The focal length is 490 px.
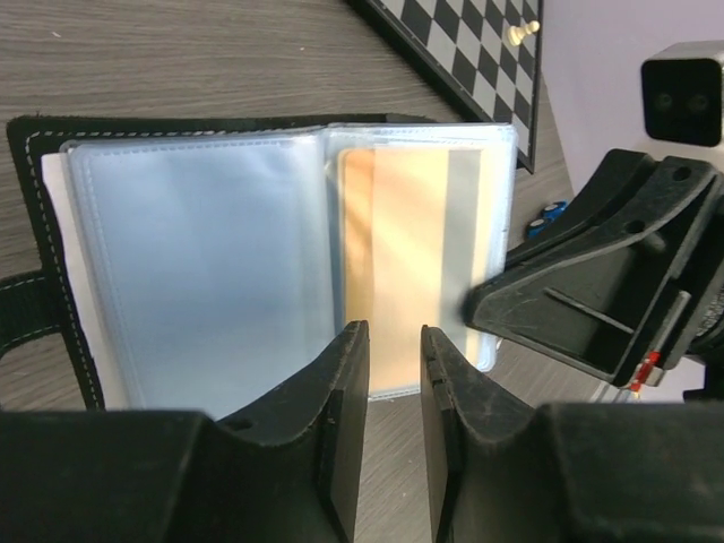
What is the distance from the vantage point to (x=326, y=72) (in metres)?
0.36

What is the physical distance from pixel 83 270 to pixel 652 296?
0.663 ft

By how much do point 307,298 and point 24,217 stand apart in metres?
0.15

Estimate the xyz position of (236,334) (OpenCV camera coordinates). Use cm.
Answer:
(-3.7, 1.9, 14.9)

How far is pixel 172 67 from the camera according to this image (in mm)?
281

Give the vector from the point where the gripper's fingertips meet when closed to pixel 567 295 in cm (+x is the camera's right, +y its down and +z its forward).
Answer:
(7.6, -0.9, 4.6)

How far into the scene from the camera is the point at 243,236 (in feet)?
0.46

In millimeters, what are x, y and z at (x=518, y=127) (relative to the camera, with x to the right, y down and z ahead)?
(172, -158, 524)

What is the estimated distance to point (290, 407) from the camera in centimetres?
8.3

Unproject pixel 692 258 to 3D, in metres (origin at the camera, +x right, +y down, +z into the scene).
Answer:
(0.144, -0.006, 0.201)

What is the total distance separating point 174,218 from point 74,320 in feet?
0.12

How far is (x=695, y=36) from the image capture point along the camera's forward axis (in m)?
0.54

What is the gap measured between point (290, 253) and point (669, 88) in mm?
194

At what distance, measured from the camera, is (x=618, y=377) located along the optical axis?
0.20 metres

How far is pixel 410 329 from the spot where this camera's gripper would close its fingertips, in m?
0.03

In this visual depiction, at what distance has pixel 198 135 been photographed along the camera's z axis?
126 millimetres

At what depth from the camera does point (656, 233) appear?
0.19m

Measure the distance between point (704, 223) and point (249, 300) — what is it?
18.5cm

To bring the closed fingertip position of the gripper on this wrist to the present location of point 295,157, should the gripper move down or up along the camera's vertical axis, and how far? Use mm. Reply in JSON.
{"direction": "up", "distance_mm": 50}

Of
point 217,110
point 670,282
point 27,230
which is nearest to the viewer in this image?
point 670,282

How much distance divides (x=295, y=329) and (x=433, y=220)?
0.189 ft

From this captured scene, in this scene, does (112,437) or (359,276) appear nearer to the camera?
(112,437)

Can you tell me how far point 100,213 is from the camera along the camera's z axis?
0.399 ft

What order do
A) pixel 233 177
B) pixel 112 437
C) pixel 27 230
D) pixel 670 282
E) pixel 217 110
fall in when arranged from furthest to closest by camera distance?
pixel 217 110 > pixel 27 230 > pixel 670 282 > pixel 233 177 > pixel 112 437

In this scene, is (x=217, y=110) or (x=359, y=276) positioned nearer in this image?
(x=359, y=276)

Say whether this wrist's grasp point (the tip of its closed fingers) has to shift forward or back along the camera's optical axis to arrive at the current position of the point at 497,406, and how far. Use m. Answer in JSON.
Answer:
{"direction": "back", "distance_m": 0.068}

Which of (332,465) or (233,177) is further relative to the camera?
(233,177)
